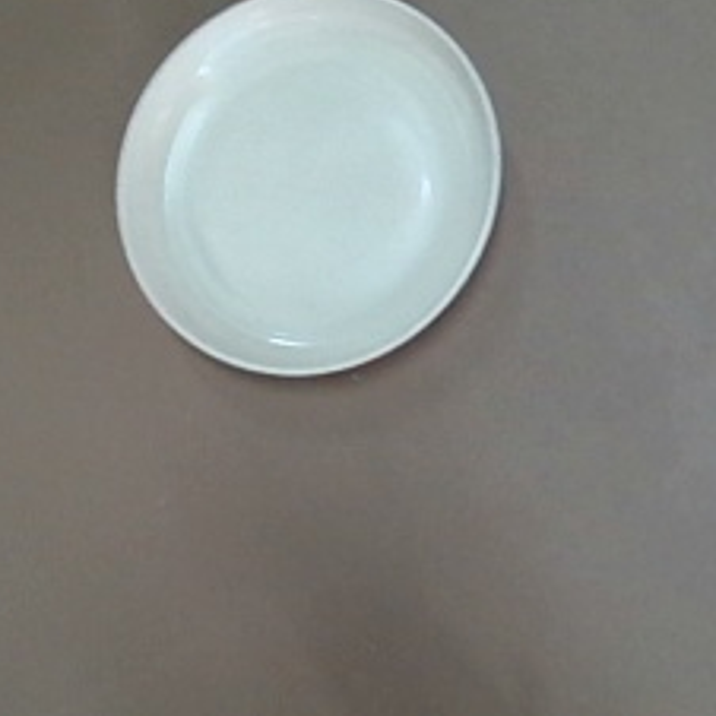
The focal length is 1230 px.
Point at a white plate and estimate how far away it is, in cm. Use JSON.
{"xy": [308, 188], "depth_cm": 63.0}
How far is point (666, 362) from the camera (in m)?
0.58
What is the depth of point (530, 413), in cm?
59.4
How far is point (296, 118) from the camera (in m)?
0.63
